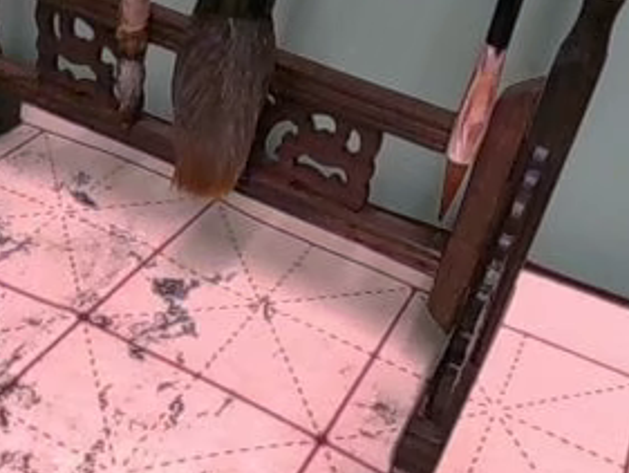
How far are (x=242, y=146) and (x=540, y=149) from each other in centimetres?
9.4

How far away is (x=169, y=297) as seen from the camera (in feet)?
1.125

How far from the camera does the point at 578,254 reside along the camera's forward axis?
0.402m

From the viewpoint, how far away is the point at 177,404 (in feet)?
0.982

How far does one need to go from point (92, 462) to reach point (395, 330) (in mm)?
131

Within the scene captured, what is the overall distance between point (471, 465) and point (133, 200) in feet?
0.608

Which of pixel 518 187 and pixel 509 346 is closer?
pixel 518 187

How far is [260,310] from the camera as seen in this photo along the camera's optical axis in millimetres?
346

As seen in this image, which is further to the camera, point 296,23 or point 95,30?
point 296,23

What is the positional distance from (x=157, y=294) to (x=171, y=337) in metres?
0.025

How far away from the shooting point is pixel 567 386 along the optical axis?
34.1 centimetres

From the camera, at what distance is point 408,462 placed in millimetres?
287

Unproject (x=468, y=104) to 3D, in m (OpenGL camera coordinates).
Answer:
(0.045, 0.039, -0.260)

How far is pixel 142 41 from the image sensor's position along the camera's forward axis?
0.299m

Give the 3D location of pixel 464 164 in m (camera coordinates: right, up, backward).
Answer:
(0.045, 0.022, -0.269)

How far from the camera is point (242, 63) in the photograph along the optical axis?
0.878ft

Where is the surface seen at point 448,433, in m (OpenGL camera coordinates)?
(0.043, -0.064, -0.285)

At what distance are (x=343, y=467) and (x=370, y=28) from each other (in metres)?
0.197

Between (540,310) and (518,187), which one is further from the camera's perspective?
(540,310)

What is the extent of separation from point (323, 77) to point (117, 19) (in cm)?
7.3

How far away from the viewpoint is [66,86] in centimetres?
33.7
